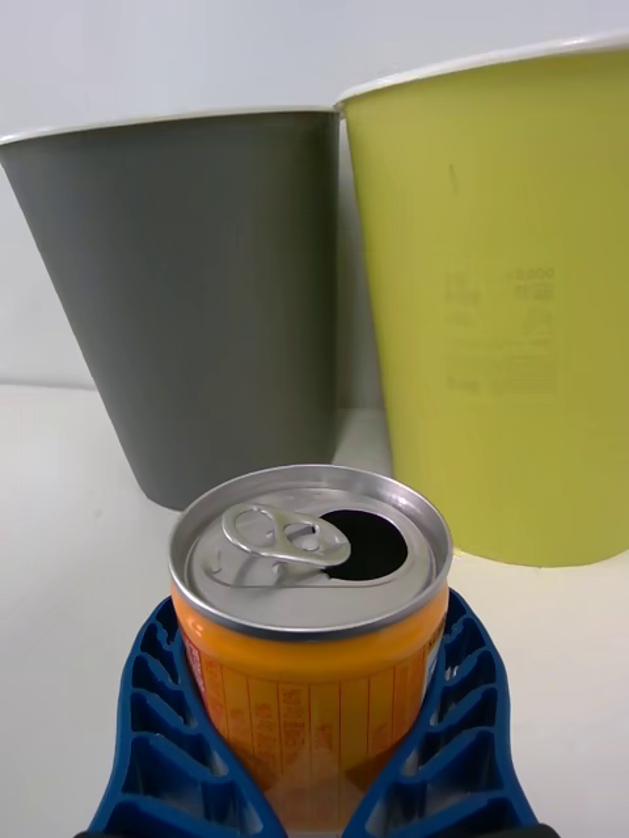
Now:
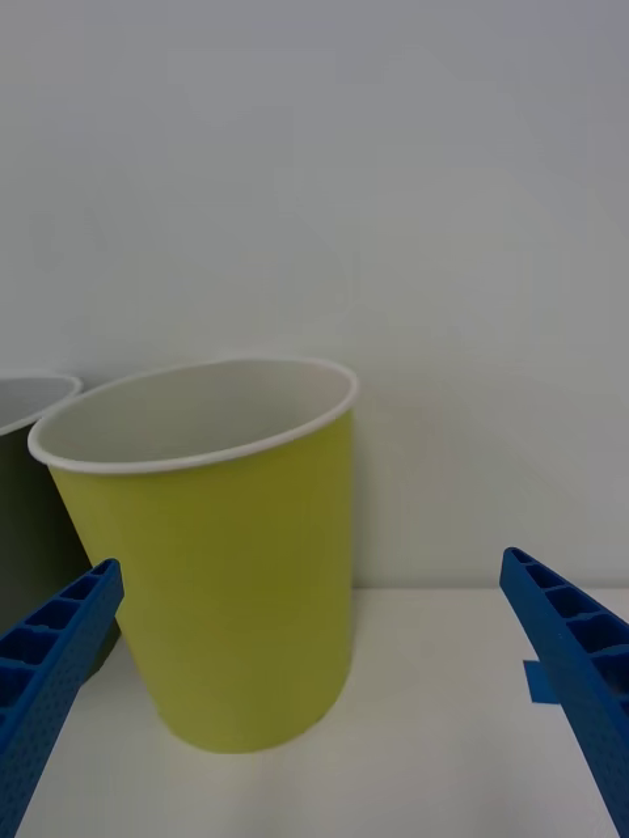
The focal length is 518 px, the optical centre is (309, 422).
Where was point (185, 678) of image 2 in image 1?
[502, 458]
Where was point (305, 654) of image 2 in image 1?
out of view
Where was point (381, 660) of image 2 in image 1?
out of view
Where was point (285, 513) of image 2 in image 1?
out of view
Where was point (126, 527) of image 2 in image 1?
[516, 187]
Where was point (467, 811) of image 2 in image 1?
out of view
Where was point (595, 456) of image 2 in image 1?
out of view
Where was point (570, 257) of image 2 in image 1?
out of view
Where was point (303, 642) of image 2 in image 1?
out of view
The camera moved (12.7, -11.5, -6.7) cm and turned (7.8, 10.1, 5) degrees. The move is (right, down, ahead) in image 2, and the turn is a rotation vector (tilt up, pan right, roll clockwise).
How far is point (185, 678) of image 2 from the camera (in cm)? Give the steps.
In image 1: (502, 458)
Lens distortion: small
With the camera's turn undone = (502, 458) rotated by (-7.8, -10.1, -5) degrees = (411, 514)
Shift in x = 411 - 185 = 226 px
Pixels from centre = 411 - 309 = 102 px
Depth = (focal length * move right - pixels from centre * move ahead) / shift = (518 * 12.7 - 102 * (-6.7)) / 226 = (6578.6 - (-683.4)) / 226 = 7262 / 226 = 32.1 cm
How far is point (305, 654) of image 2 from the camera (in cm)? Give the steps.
In image 1: out of view, so can't triangulate
Estimated depth ~ 33.1 cm
